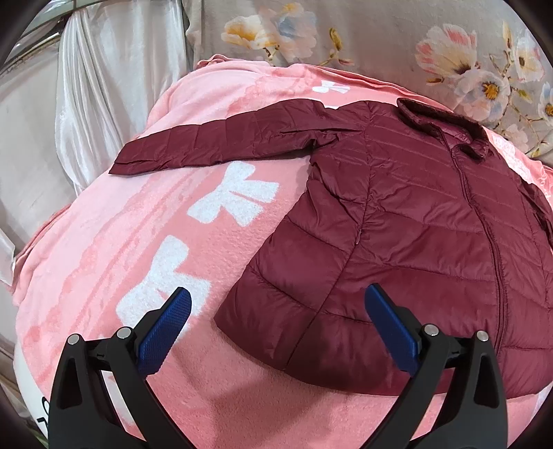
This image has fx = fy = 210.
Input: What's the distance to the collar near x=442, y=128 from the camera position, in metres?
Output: About 0.325m
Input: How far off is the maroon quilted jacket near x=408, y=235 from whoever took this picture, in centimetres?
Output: About 18.6cm
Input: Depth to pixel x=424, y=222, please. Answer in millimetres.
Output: About 193mm
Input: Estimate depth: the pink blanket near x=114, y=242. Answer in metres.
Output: About 0.229m
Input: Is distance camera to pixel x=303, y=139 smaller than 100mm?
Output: No
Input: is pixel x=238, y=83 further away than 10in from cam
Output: Yes
